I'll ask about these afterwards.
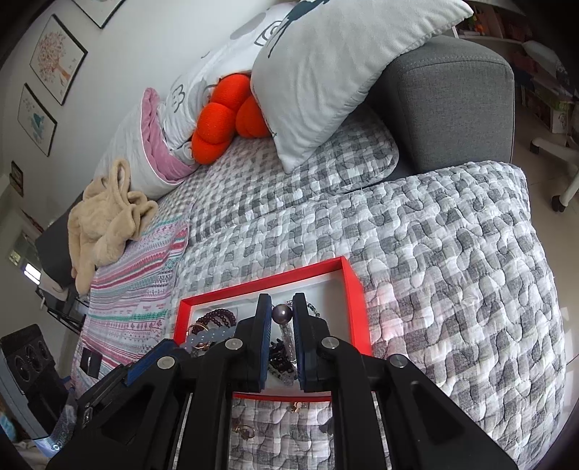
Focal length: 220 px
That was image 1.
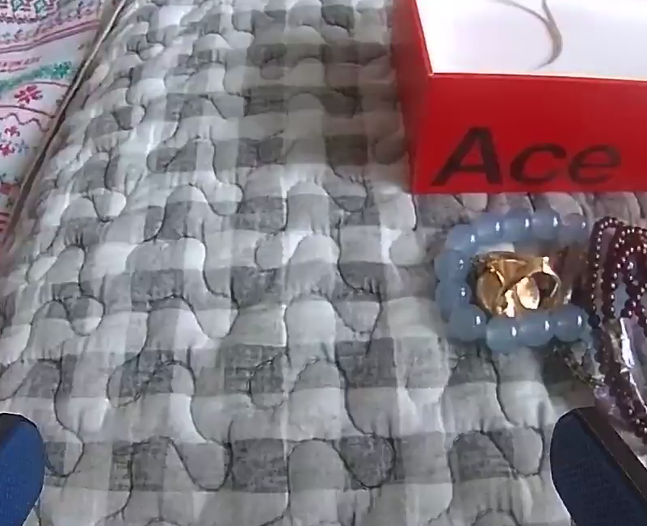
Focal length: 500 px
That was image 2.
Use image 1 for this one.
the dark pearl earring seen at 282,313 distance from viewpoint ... 115 mm.
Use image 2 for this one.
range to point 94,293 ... 198 mm.
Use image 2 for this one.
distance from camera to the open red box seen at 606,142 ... 193 mm.
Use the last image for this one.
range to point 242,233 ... 209 mm.
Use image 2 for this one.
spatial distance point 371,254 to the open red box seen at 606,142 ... 94 mm.
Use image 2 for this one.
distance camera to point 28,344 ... 190 mm.
